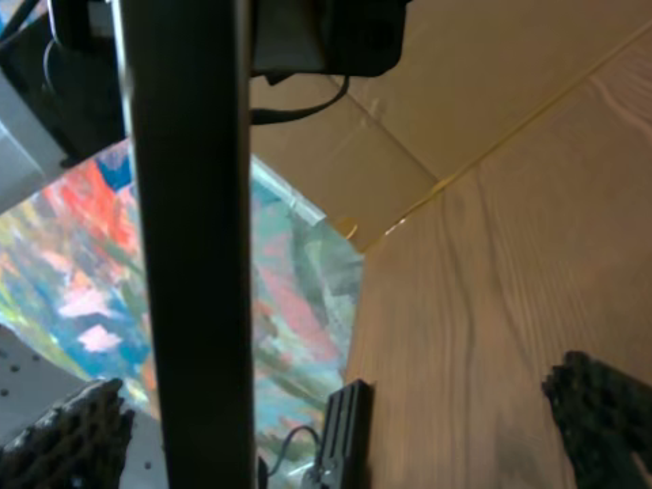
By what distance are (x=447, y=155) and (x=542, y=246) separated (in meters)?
0.302

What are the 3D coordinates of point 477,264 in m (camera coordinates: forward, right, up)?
(0.541, 0.185, -0.024)

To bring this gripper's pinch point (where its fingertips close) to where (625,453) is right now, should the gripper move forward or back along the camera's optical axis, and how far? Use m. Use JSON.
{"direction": "back", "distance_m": 0.027}

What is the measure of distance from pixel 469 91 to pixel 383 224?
0.908 feet

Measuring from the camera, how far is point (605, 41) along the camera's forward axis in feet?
1.941

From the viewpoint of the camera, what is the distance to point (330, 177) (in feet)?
2.616

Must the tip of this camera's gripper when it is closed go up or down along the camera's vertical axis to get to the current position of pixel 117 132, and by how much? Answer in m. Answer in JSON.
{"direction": "up", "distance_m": 0.084}

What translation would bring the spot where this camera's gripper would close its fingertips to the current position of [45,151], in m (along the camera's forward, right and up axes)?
(0.102, -0.126, 0.077)

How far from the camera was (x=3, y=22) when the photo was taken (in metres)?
0.754

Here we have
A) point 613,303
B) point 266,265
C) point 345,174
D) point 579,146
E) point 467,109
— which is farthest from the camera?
point 266,265

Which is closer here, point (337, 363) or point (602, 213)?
point (602, 213)

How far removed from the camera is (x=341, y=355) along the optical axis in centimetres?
107.7

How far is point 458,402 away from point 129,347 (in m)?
1.046

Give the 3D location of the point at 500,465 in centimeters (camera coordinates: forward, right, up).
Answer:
(34.1, 13.5, -17.1)

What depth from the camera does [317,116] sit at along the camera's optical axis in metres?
0.739

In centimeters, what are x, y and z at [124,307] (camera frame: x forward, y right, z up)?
(112.3, -51.8, -16.2)

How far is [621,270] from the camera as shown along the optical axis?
370mm

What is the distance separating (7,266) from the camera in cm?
111.1

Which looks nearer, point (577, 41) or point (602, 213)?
point (602, 213)

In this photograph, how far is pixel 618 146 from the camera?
0.477 m

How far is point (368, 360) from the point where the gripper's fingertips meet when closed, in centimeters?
51.3

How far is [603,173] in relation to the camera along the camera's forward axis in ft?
1.530

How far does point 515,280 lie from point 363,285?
1.064 ft

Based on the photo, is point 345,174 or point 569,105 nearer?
point 569,105

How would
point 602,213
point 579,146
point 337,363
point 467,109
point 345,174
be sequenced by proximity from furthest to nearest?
point 337,363 → point 345,174 → point 467,109 → point 579,146 → point 602,213

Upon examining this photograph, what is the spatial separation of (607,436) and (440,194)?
2.311 feet

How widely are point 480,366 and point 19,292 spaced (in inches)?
47.74
